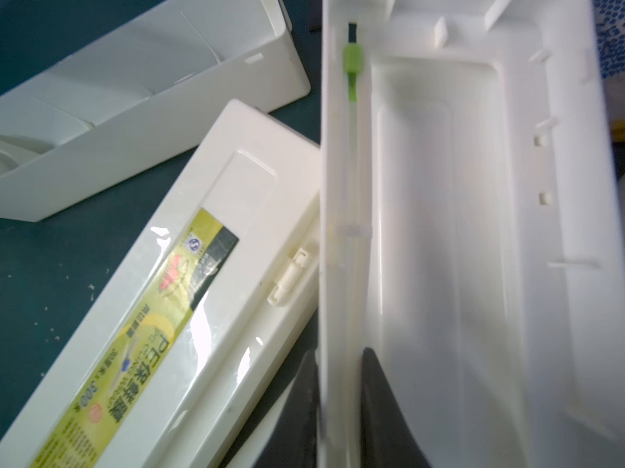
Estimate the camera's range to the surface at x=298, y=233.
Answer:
About 12.8 cm.
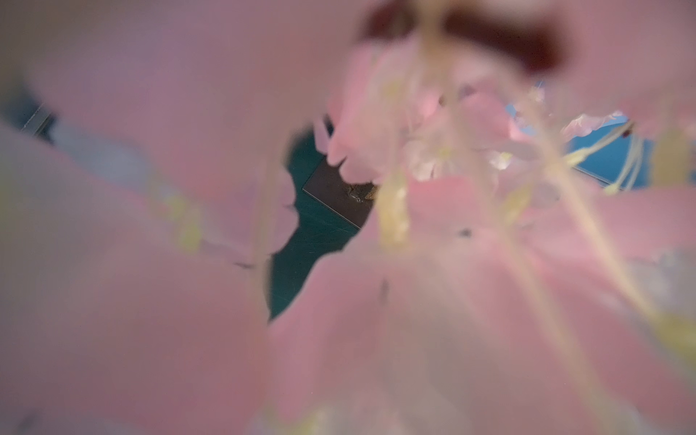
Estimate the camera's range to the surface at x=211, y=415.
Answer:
About 7.5 cm.
